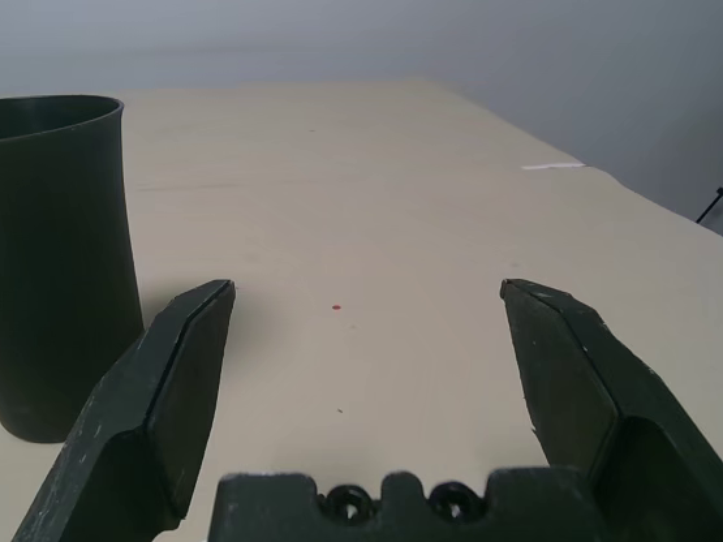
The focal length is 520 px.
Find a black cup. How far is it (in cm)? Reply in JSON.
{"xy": [18, 241], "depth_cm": 15.4}
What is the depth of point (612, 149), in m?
1.170
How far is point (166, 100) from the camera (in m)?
0.845
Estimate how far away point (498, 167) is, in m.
0.492
